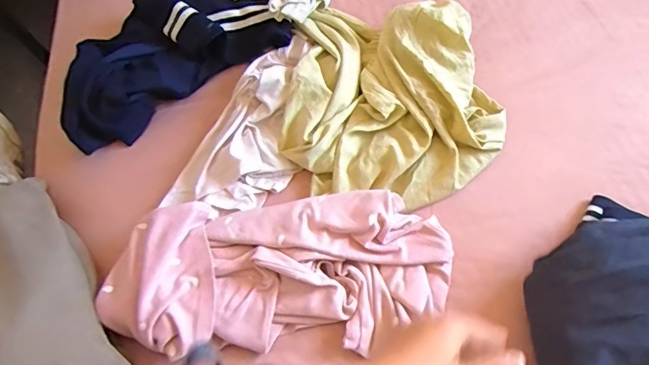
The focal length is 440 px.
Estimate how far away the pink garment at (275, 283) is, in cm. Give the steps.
Edge pixels: (107, 276), (452, 272)
Actual size ≈ 40.1 cm
Size in pixels = sqrt((452 - 107)^2 + (276 - 272)^2) = 345 px
Distance from the camera = focal length * actual size / size in pixels = 440 * 40.1 / 345 = 51.1 cm
